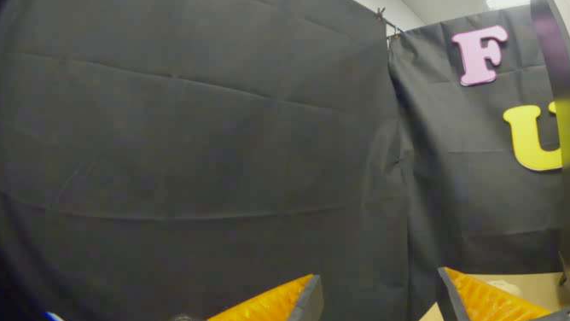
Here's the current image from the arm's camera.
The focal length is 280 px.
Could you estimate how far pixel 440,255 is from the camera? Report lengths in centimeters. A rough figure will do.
95 cm or so.
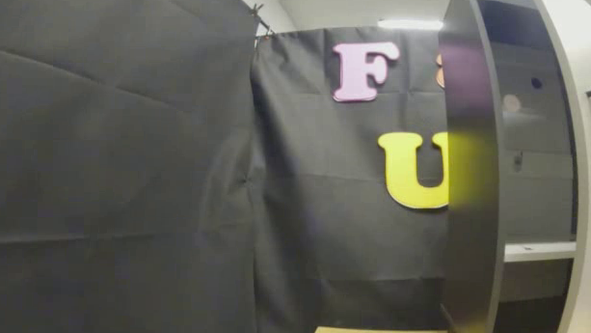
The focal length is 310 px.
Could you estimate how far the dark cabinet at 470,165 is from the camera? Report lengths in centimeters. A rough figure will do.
60 cm or so.
